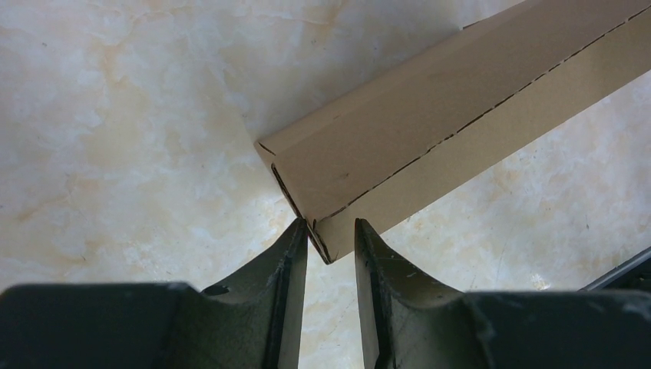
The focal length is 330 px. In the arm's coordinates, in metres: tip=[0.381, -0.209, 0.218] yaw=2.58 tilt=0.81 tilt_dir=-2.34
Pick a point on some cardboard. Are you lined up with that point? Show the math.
Cardboard: at (405, 137)
Going straight down, the gripper lands at: (330, 227)
Gap right in the picture ≈ 0.042 m
Gap up in the picture ≈ 0.041 m
Picture right, in the arm's axes = (cos(yaw), sin(yaw)) = (cos(2.58), sin(2.58)) = (-0.846, 0.533)
Picture up, in the arm's axes = (-sin(yaw), cos(yaw)) = (-0.533, -0.846)
Move = gap right * picture right + gap up * picture up = 0.042 * (-0.846, 0.533) + 0.041 * (-0.533, -0.846) = (-0.057, -0.012) m
Goal = tip + move = (0.381, -0.209) + (-0.057, -0.012) = (0.324, -0.221) m
Distance to move = sqrt((-0.057)^2 + (-0.012)^2) = 0.058 m
Lined up (within 0.02 m)? 0.058 >= 0.02, so no
